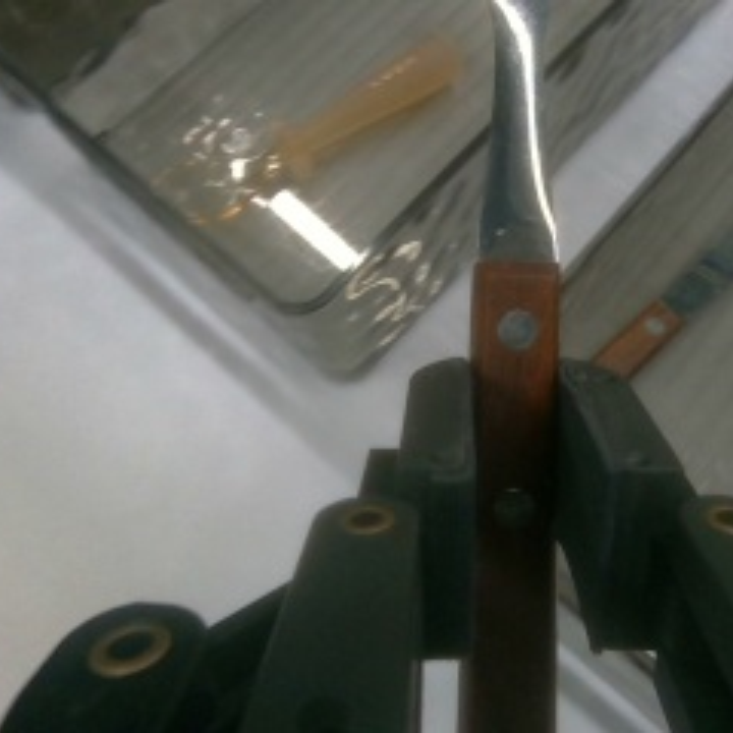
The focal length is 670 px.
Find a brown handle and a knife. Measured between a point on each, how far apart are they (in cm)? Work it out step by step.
Brown handle: at (419, 71), depth ≈ 25.7 cm
Knife: at (505, 673), depth ≈ 8.7 cm
Offset across the image ≈ 15.6 cm
Depth offset = 25.7 - 8.7 = 17.0 cm
Total distance = sqrt(offset across the image^2 + depth offset^2) = sqrt(15.6^2 + 17.0^2) = 23.1 cm
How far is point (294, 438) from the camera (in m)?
0.23
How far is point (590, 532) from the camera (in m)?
0.07
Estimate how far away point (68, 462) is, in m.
0.23
